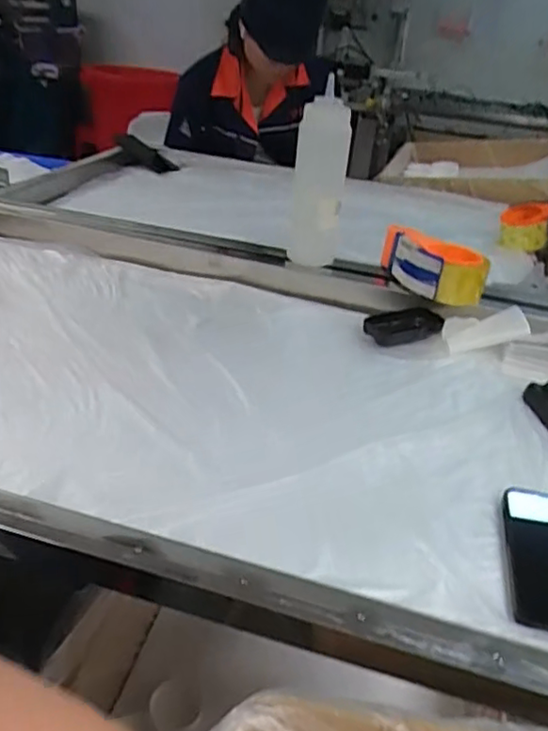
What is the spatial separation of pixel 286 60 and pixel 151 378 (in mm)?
1207

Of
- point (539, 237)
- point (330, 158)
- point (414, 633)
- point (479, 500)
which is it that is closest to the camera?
point (414, 633)

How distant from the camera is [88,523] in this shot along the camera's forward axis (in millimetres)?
438

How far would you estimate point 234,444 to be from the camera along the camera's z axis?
0.594 m

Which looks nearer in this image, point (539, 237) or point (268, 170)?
point (539, 237)

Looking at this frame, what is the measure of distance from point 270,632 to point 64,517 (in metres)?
0.164

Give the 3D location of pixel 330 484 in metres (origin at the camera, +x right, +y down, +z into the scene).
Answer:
(0.050, 0.106, 0.552)

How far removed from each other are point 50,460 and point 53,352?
206 millimetres

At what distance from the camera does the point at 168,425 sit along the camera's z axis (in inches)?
24.23

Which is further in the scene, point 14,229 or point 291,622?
point 14,229

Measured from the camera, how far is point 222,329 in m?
0.806

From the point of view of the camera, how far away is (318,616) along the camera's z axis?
39.1 cm

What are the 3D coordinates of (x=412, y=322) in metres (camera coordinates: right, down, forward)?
(0.190, -0.058, 0.854)

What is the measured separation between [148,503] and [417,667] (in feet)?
0.804

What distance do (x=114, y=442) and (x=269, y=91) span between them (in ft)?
4.636

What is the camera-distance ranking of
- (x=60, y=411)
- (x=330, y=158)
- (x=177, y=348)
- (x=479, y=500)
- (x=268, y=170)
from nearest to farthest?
(x=479, y=500) < (x=60, y=411) < (x=177, y=348) < (x=330, y=158) < (x=268, y=170)

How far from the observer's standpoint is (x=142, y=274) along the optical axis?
94.5cm

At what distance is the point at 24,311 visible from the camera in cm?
80.5

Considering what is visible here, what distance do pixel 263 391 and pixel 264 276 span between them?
0.310 metres

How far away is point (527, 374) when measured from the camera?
0.784 meters

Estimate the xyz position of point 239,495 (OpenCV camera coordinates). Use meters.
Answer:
(-0.029, 0.111, 0.529)

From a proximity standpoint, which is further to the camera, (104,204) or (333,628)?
(104,204)

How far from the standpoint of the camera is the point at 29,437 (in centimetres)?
57.5
